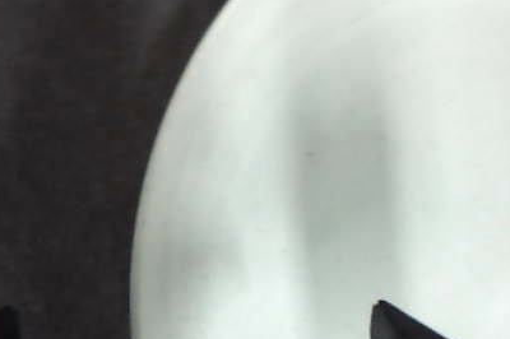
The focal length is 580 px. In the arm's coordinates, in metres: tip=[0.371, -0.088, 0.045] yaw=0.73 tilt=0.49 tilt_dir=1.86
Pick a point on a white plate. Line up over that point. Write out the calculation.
White plate: at (393, 131)
Going straight down, the gripper lands at: (193, 315)
Offset right in the image ≈ 0.058 m
Offset up in the image ≈ 0.046 m
Image right, in the arm's axes = (cos(yaw), sin(yaw)) = (cos(0.73), sin(0.73)) = (0.745, 0.667)
Image up, in the arm's axes = (-sin(yaw), cos(yaw)) = (-0.667, 0.745)
Move = offset right * image right + offset up * image up = 0.058 * (0.745, 0.667) + 0.046 * (-0.667, 0.745) = (0.013, 0.073) m
New position = tip + move = (0.371, -0.088) + (0.013, 0.073) = (0.384, -0.015) m
Distance to move = sqrt(0.013^2 + 0.073^2) = 0.074 m
Lined up already (within 0.02 m)? 0.074 >= 0.02, so no
